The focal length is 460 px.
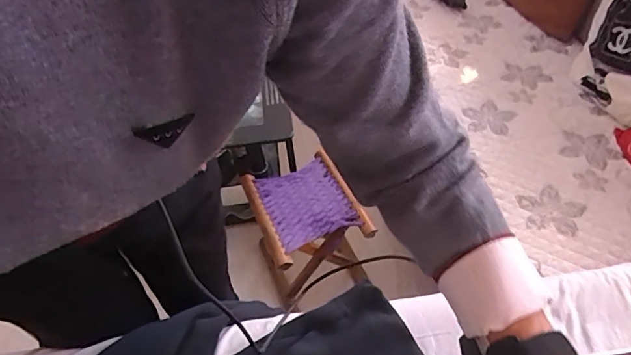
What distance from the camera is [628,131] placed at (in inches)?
46.39

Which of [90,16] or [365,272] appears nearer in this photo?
[90,16]

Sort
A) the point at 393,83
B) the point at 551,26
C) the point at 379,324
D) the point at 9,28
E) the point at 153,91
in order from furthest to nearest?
the point at 551,26
the point at 379,324
the point at 393,83
the point at 153,91
the point at 9,28

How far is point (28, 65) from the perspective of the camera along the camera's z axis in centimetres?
20.1

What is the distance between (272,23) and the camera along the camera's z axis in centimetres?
23.8

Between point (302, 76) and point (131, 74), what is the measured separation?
0.102 meters

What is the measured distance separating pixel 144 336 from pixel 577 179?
0.988 meters

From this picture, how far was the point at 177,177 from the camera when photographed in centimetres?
36.3

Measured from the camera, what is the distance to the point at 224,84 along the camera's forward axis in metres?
0.283

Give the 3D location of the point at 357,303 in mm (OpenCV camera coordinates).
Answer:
(61, 184, 674)

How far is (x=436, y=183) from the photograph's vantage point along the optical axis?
356 mm

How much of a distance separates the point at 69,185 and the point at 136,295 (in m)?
0.509

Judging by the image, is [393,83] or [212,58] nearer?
[212,58]

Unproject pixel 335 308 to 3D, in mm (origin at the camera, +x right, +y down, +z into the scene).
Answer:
(29, 192, 674)

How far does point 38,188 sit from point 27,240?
69 mm

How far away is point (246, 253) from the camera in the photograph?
1435 mm

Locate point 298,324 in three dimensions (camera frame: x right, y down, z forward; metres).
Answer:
(-0.024, 0.210, 0.659)

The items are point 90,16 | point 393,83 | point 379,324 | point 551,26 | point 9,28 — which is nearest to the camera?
point 9,28

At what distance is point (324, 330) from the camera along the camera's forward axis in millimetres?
653

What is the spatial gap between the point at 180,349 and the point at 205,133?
0.414 m

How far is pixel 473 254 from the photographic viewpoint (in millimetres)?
339

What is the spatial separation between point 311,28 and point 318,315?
1.632 ft
